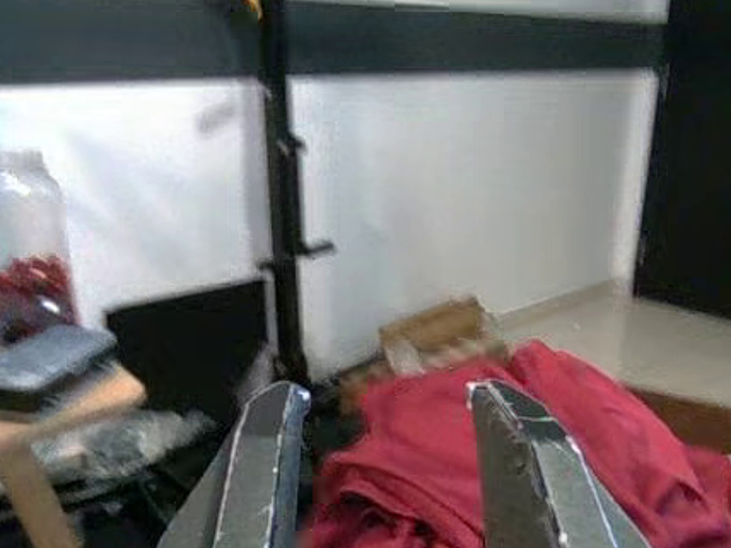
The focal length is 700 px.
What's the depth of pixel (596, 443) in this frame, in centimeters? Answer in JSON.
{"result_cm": 35.7}

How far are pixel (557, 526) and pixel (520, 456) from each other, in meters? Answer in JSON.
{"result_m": 0.014}

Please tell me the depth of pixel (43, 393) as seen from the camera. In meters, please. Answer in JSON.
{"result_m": 0.693}

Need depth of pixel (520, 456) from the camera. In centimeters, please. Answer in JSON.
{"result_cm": 8.8}

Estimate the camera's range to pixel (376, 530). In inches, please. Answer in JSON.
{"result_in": 13.0}

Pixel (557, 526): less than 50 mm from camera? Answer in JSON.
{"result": false}

